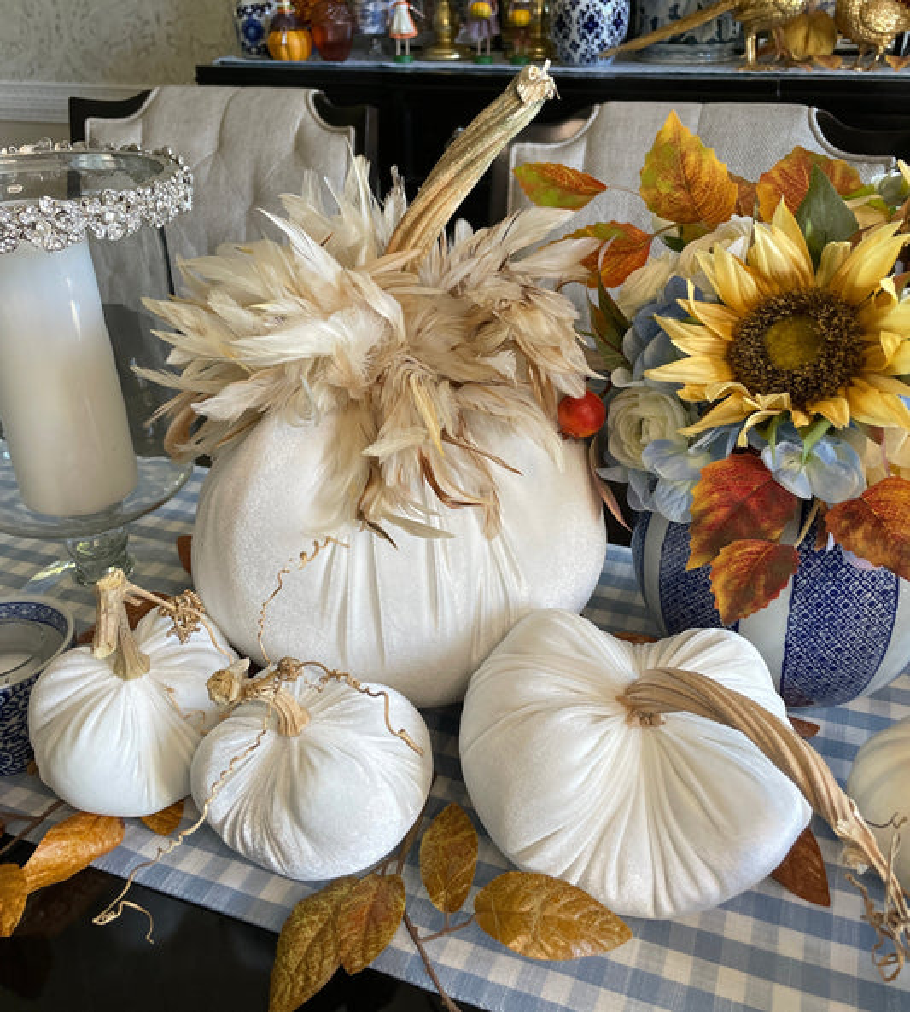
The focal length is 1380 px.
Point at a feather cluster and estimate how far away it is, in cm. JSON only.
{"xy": [379, 347], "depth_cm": 87.0}
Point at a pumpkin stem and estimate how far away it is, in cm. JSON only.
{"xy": [798, 770], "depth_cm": 73.4}
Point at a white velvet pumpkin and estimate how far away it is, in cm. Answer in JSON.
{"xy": [381, 581], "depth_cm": 90.2}
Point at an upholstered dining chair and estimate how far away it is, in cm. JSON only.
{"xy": [637, 128], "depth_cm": 177.9}
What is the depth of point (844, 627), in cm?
91.1
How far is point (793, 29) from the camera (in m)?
2.50
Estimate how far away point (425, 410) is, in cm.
84.9
